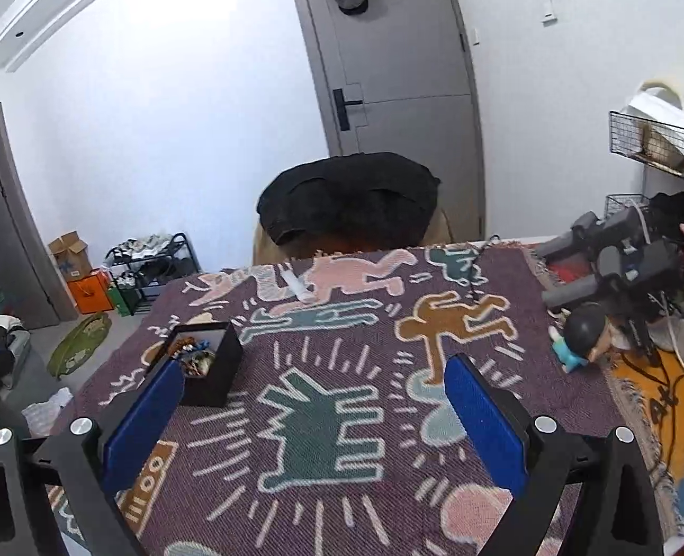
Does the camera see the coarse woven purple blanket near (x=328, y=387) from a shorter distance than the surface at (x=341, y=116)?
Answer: Yep.
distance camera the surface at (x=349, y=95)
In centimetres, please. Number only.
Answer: 155.8
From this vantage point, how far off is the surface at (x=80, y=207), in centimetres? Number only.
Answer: 187.8
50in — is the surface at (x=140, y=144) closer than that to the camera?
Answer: Nope.
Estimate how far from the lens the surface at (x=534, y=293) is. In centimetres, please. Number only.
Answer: 47.4
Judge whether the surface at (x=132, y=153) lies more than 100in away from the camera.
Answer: Nope.
